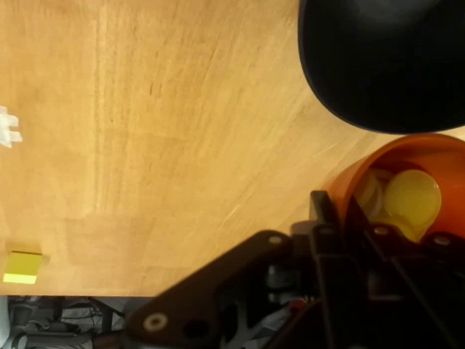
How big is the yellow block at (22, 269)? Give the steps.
Physical size ≈ 3.8 cm
Edges: (21, 283), (24, 253)
Apparent size = sqrt((24 - 21)^2 + (283 - 253)^2) = 30 px
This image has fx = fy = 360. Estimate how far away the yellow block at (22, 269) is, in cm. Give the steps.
Depth = focal length * physical size / apparent size = 360 * 3.8 / 30 = 45.6 cm
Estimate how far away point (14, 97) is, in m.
0.264
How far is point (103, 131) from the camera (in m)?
0.301
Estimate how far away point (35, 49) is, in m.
0.235
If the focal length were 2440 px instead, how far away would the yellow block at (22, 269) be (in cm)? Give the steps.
Depth = focal length * physical size / apparent size = 2440 * 3.8 / 30 = 309.1 cm
